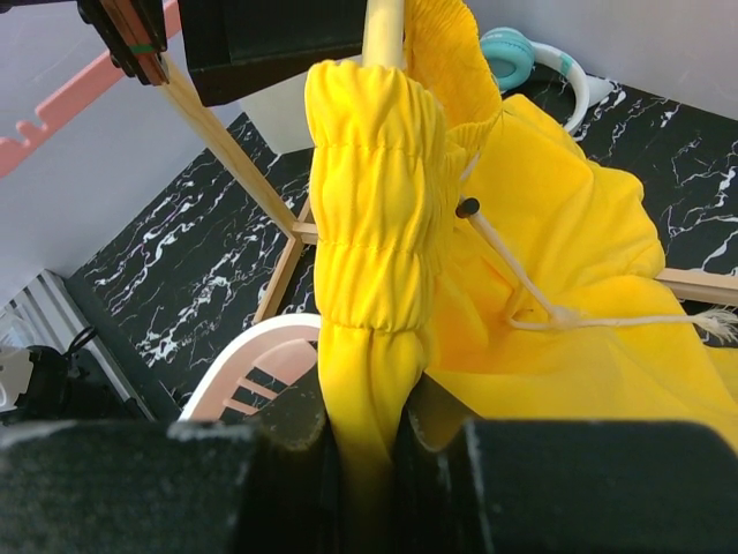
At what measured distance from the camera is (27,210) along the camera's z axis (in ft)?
2.295

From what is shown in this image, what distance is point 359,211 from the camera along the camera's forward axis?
0.287 ft

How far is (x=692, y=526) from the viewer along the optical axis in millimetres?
30

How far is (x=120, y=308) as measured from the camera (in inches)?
26.96

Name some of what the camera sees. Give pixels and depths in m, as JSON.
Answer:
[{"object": "elastic waistband", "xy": [369, 208], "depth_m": 0.087}, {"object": "cream drawstring", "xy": [554, 314], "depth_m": 0.348}]

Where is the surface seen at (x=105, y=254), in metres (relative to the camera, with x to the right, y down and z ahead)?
(-0.448, -0.046, 0.748)

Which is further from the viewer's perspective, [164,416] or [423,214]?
[164,416]

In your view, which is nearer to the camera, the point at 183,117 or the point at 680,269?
the point at 183,117

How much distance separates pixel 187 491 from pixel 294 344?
398 millimetres

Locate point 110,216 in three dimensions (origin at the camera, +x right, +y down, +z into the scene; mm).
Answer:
(-464, -115, 789)

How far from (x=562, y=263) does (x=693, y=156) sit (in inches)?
11.79

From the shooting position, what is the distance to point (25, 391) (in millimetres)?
476

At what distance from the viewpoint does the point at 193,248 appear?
694 millimetres

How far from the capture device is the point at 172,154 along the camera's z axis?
2.648ft

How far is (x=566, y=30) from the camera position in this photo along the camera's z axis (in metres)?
0.594

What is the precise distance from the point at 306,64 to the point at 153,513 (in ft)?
0.533

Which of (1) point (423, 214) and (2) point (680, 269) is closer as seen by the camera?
(1) point (423, 214)

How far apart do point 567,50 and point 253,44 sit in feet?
1.974
